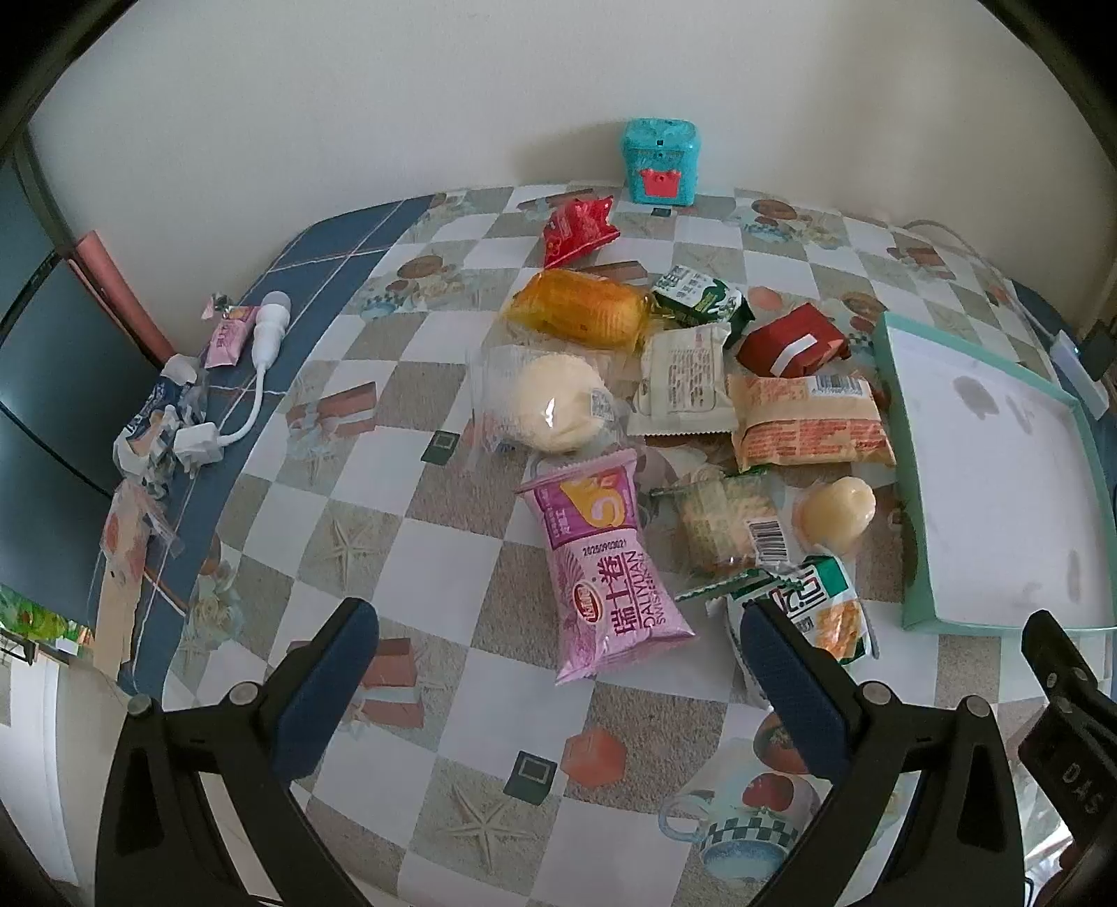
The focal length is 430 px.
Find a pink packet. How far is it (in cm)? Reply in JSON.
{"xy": [618, 615], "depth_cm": 17.1}
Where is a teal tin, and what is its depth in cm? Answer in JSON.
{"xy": [661, 149], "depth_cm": 31.5}
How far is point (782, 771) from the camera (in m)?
0.15
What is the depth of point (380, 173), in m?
0.46
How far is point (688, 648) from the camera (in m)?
0.19
